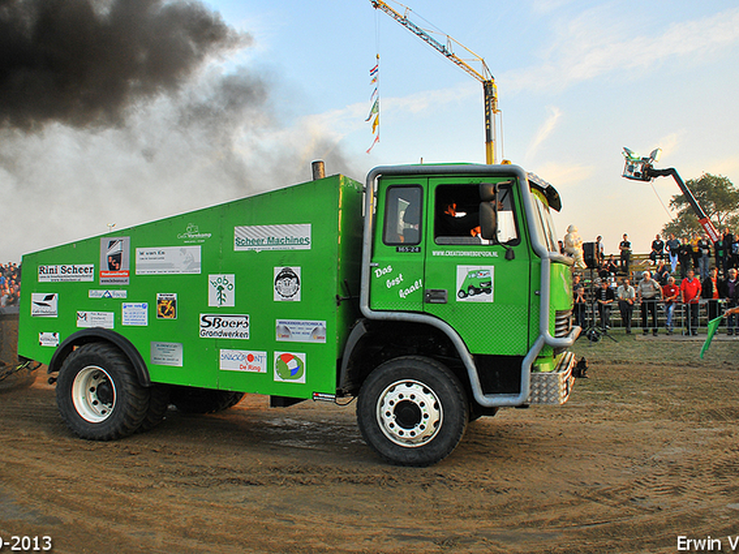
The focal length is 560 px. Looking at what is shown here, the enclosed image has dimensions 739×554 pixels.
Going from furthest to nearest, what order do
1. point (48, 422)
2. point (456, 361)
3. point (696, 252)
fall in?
1. point (696, 252)
2. point (48, 422)
3. point (456, 361)

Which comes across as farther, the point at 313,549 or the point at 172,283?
the point at 172,283

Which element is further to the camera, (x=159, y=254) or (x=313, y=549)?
(x=159, y=254)

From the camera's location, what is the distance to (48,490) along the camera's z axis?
4630 millimetres

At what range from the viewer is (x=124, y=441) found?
20.6 ft

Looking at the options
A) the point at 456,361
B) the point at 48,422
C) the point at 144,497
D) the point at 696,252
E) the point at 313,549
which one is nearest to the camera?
the point at 313,549

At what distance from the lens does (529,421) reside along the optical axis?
7045mm

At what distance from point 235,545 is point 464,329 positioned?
104 inches

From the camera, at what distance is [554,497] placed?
4486 mm

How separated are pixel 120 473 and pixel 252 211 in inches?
110

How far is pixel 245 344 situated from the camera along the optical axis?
5806mm

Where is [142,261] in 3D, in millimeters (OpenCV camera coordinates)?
(-2580, -179, 6299)

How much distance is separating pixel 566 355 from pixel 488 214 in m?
1.95

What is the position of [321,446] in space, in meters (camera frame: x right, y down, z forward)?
(-0.53, 1.84, 6.04)

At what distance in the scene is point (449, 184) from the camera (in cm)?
528

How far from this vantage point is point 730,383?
30.9 ft

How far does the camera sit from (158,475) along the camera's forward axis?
16.6 ft

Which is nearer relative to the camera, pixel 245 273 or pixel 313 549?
pixel 313 549

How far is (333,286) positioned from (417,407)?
1395mm

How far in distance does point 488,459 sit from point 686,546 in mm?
2070

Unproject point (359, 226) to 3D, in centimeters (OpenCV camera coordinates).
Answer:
(-11, -53, 577)

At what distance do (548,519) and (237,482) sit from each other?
8.49 ft

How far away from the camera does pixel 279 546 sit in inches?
144
